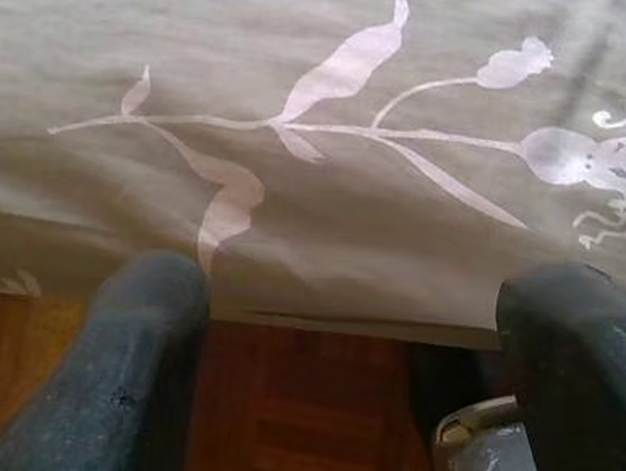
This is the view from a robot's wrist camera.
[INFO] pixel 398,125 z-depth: 251 millimetres
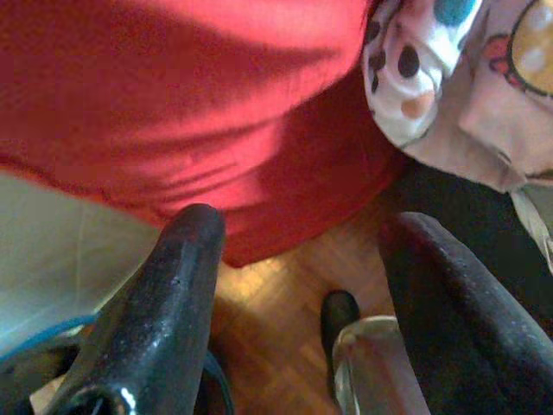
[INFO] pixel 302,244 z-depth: 665 millimetres
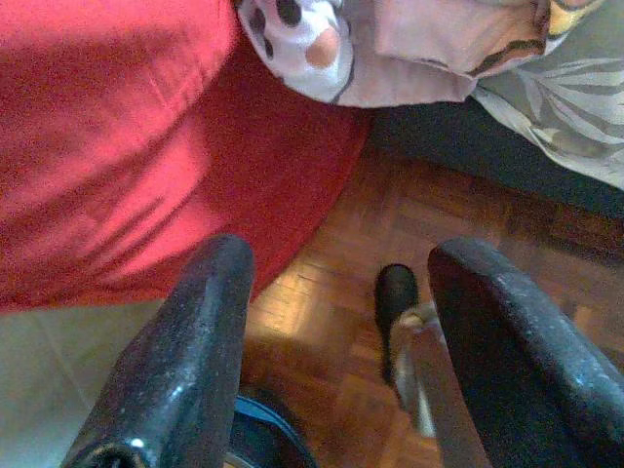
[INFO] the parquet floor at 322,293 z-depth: 662 millimetres
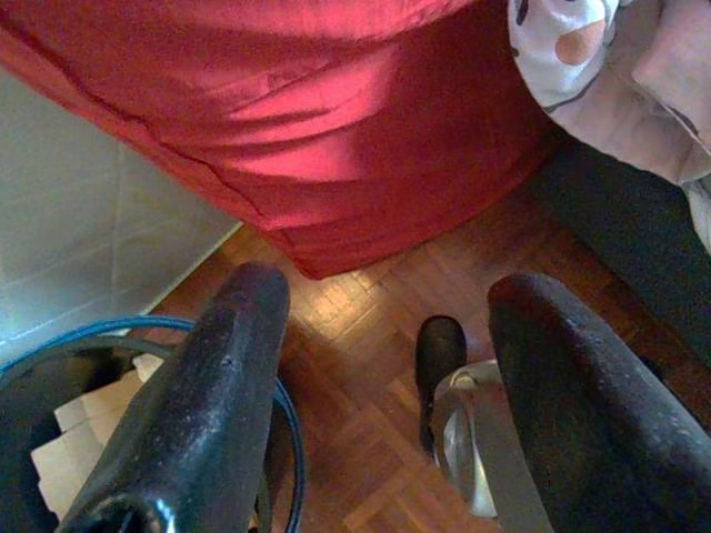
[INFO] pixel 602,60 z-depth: 259 millimetres
